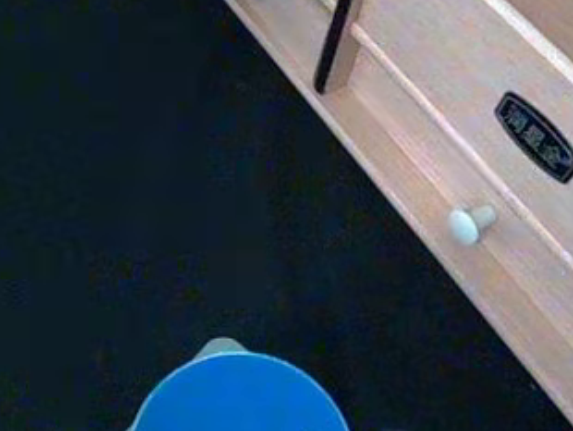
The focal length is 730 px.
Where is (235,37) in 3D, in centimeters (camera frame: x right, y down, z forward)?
(-2.2, -7.5, 30.9)

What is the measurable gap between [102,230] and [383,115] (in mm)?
114

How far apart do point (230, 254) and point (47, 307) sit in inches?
2.56

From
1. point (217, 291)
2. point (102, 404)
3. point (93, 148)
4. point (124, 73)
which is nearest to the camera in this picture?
point (102, 404)

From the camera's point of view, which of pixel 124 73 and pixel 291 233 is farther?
pixel 124 73

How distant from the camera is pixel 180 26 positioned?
1.011ft

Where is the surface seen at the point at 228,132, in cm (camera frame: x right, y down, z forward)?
(-2.3, -3.2, 28.3)

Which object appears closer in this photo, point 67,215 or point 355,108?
point 67,215

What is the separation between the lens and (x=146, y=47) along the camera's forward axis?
0.299m

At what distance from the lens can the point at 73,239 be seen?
248 mm

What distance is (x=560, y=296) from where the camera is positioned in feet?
0.789

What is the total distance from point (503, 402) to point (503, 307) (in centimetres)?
3.1

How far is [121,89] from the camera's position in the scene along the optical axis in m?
0.286

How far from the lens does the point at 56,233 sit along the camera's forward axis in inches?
9.77

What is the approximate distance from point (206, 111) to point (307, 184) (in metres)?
0.050

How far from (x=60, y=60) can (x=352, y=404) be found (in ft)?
0.576

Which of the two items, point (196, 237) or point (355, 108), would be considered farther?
point (355, 108)

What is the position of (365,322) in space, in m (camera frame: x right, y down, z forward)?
(0.026, 0.036, 0.250)

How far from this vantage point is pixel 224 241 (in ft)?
0.845

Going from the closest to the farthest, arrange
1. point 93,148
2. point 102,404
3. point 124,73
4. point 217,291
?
point 102,404 < point 217,291 < point 93,148 < point 124,73

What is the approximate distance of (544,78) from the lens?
204mm

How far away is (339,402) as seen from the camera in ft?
0.768

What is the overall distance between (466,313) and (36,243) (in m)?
0.151
